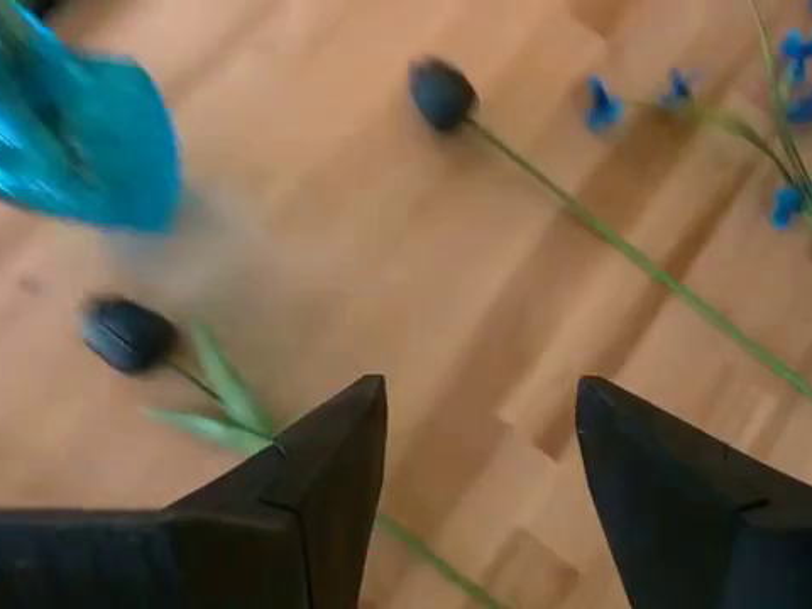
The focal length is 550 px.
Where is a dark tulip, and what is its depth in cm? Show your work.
Pixel: (444, 93)
Edges: (412, 65), (466, 119)
Size in the image = sqrt((466 - 412)^2 + (119 - 65)^2) = 76 px
True size: about 4.7 cm
Distance = focal length * true size / size in the image = 550 * 4.7 / 76 = 34.0 cm
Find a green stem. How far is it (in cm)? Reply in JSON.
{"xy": [567, 200], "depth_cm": 34.6}
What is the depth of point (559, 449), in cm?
31.2
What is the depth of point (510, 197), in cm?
34.2
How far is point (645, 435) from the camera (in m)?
0.079
